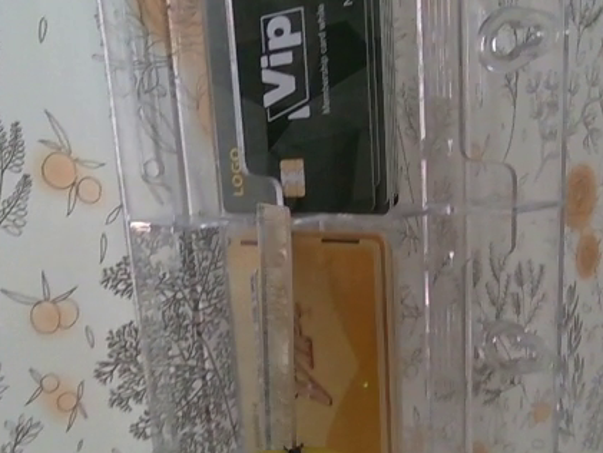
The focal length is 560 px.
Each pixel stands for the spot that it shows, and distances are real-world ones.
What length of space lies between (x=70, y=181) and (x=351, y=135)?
9.3 cm

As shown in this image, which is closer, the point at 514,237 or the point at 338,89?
the point at 338,89

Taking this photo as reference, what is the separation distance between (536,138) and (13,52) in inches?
10.54

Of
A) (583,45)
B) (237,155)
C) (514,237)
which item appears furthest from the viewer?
(583,45)

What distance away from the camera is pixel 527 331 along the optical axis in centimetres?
33.5

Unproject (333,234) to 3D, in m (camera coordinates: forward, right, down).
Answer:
(0.166, 0.009, 0.002)

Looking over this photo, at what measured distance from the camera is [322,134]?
16.3cm

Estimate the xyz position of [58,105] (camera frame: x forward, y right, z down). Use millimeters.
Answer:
(178, -77, -38)

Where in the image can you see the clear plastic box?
[483, 208]

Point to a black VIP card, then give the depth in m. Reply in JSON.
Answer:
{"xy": [302, 68], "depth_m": 0.163}

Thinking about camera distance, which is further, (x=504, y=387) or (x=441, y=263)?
(x=504, y=387)

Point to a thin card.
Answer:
[282,323]

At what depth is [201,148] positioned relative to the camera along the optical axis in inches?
8.11

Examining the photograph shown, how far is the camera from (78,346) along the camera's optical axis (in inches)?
7.30

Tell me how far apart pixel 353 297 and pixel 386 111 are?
0.053m

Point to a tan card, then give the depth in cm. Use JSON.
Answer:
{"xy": [348, 339], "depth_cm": 16.7}

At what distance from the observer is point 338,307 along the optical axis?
167 mm

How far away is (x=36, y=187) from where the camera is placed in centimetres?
17.5

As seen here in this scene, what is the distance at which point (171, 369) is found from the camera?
205 mm

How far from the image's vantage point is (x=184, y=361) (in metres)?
0.208
